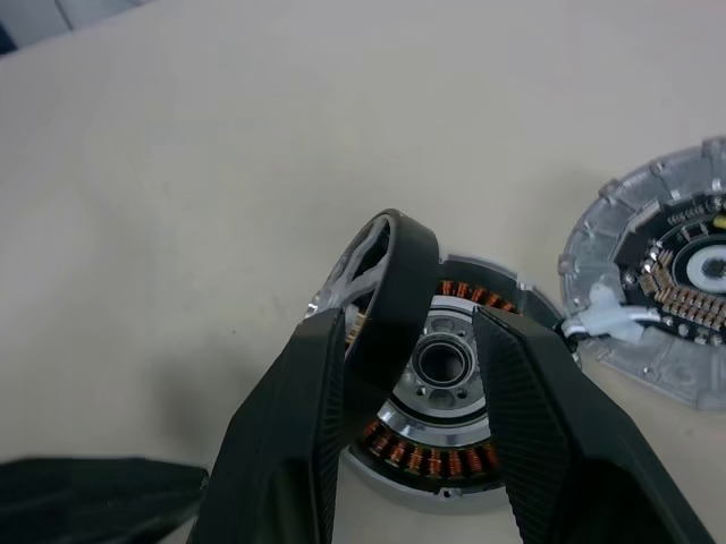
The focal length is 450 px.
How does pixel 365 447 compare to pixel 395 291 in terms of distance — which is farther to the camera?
pixel 365 447

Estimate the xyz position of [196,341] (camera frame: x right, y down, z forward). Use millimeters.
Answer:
(-67, 29, 187)

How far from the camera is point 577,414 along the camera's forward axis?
62 millimetres

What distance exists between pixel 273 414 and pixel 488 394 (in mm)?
47

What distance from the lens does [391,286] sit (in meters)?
0.096

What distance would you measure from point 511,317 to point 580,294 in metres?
0.081

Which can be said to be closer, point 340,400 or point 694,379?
point 340,400

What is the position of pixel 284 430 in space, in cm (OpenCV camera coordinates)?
(-1.0, 2.1, 6.1)

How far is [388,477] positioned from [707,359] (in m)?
0.104

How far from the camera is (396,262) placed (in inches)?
3.93

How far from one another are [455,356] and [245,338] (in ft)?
0.285

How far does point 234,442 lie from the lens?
0.063m

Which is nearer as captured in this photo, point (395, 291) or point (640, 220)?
point (395, 291)

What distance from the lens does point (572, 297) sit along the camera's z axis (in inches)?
6.13

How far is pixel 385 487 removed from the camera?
0.134 metres

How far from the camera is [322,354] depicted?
0.245ft

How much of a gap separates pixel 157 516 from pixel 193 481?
1.2 cm

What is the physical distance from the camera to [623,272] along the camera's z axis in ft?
0.501

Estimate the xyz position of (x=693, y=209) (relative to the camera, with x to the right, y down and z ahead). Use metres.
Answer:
(0.113, -0.021, 0.149)

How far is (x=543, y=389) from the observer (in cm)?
6.6
